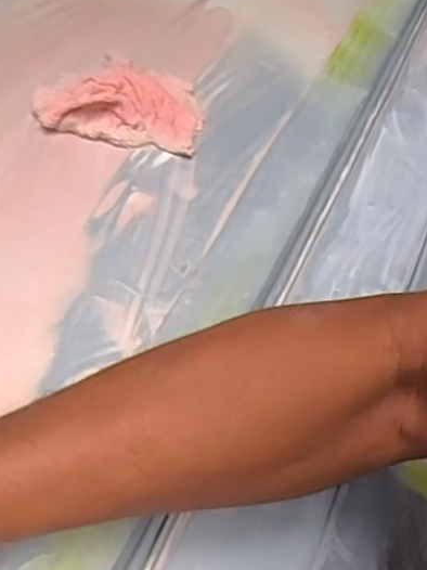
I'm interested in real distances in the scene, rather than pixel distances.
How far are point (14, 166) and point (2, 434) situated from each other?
30.4cm

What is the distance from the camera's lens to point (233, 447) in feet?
0.887

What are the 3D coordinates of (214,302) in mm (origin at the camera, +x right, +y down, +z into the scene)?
(0, 11, 406)

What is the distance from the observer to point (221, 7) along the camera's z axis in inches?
25.93

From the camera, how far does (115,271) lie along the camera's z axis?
0.446 meters

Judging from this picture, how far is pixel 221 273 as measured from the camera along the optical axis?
0.418 metres

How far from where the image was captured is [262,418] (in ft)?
0.888

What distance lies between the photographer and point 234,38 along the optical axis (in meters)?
0.626

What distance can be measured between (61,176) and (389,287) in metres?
0.259

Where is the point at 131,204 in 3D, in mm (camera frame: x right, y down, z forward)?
(-60, -59, 485)

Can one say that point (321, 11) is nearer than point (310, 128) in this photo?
No

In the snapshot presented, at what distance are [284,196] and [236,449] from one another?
239 mm

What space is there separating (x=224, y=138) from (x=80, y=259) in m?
0.171

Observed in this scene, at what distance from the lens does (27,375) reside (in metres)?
0.397

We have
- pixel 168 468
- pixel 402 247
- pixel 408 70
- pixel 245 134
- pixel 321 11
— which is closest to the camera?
pixel 168 468

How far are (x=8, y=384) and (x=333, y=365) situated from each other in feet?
0.690

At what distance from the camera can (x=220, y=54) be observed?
0.617 metres

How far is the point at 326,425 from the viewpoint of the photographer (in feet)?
0.898

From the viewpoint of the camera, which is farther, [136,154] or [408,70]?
[408,70]

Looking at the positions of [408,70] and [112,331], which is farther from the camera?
[408,70]

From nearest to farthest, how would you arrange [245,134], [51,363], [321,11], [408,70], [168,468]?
[168,468] → [51,363] → [245,134] → [408,70] → [321,11]

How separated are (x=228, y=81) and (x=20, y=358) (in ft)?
1.049

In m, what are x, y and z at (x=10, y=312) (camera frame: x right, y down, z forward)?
(-0.131, 0.018, 0.427)
